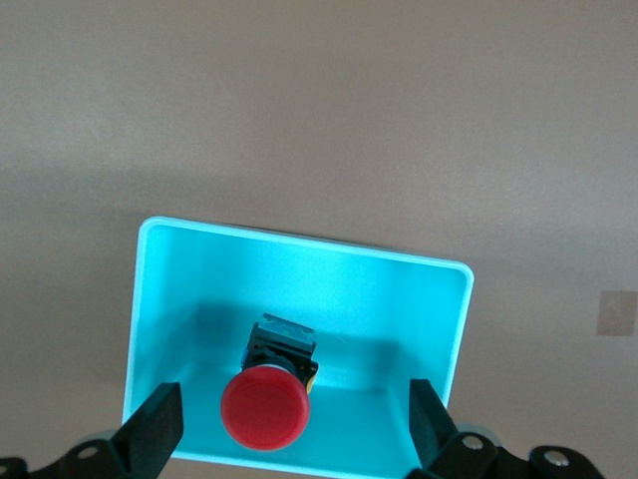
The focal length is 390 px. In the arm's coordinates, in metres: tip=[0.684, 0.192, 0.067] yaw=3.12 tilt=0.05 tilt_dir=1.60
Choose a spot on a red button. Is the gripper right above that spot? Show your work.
Red button: pixel (266, 407)
Where the gripper would land: (298, 384)
Offset right in the image ≈ -0.014 m
Offset up in the image ≈ -0.008 m
Image right, in the arm's axes = (cos(yaw), sin(yaw)) = (cos(3.12), sin(3.12)) = (-1.000, 0.022)
Image up, in the arm's axes = (-sin(yaw), cos(yaw)) = (-0.022, -1.000)
Move = offset right · image right + offset up · image up = -0.014 · (-1.000, 0.022) + (-0.008) · (-0.022, -1.000) = (0.014, 0.008) m
Target = tip + move = (0.684, 0.192) + (0.014, 0.008) = (0.698, 0.200) m
Length of the move = √(0.014² + 0.008²) = 0.016 m
Lined up (within 0.02 m)? 0.016 < 0.02, so yes
